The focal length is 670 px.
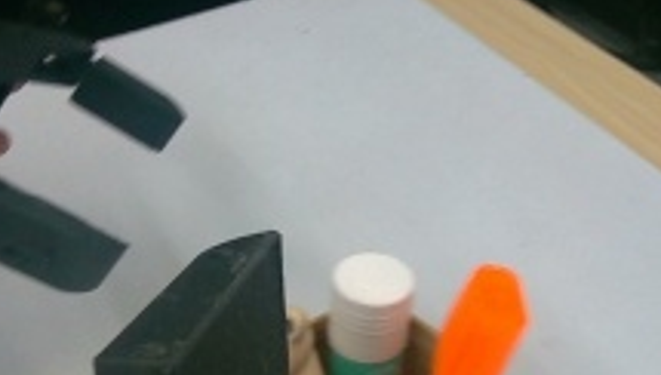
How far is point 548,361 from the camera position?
11.43 inches

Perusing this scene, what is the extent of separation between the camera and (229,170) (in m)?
0.41

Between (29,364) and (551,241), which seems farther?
(551,241)

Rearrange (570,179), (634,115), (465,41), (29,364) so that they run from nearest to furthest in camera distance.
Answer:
(29,364) → (570,179) → (634,115) → (465,41)

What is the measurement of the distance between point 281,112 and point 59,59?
169 millimetres

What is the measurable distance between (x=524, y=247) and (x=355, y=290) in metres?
0.17

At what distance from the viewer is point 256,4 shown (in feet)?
1.80

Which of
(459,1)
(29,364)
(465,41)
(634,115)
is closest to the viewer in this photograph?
(29,364)

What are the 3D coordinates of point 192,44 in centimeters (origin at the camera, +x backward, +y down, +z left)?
(-51.0, -10.1, 9.5)

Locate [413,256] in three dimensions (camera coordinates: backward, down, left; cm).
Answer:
(-34.5, 3.6, -4.4)

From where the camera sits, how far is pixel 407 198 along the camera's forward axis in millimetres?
377

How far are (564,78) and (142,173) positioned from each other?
0.984 feet

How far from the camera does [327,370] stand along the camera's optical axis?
0.22 m

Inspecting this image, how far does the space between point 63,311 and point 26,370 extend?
3.2 centimetres

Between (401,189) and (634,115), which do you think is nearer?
(401,189)

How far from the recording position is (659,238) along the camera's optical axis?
33.8 centimetres

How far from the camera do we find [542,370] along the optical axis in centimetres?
28.7

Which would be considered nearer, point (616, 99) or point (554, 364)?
point (554, 364)

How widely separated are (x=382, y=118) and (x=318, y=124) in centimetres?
4.1

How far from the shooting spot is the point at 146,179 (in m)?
0.41

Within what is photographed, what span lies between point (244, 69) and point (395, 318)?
0.32 m

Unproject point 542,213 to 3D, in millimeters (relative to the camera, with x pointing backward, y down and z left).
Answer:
(-359, 14, -118)

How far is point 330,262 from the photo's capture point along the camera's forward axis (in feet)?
1.14
